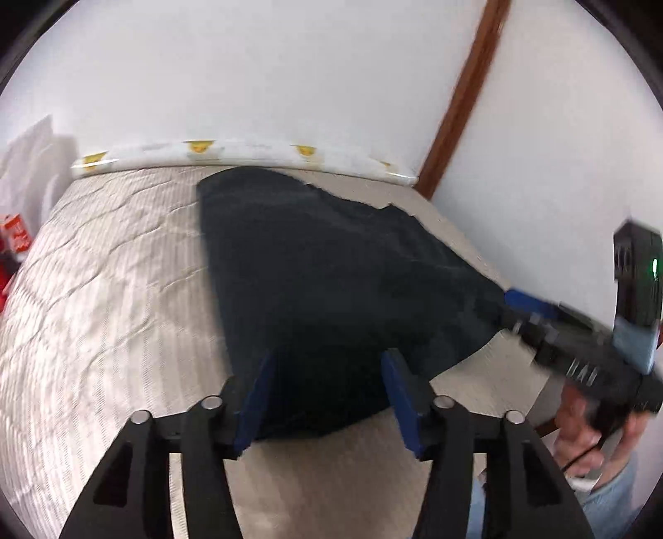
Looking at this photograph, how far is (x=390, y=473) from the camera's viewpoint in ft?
0.500

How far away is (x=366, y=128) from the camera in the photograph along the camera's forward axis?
0.550 metres

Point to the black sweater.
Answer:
(332,270)

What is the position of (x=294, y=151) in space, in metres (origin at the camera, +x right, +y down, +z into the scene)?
(-0.069, -0.286, 0.483)

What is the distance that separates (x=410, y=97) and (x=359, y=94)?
0.514 ft

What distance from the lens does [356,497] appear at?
135mm

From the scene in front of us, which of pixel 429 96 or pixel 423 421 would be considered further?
pixel 429 96

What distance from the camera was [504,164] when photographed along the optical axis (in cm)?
52.2

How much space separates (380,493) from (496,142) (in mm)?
813

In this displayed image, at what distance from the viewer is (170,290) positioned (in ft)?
0.687

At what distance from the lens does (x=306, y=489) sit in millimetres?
132

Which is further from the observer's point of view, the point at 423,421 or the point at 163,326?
the point at 163,326

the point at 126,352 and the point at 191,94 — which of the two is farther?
the point at 191,94

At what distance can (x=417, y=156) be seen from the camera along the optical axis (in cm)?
66.9

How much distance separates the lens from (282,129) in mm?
475

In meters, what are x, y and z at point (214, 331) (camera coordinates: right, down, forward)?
(-0.095, 0.037, 0.198)

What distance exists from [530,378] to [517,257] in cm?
42.2

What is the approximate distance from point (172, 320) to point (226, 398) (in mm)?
152
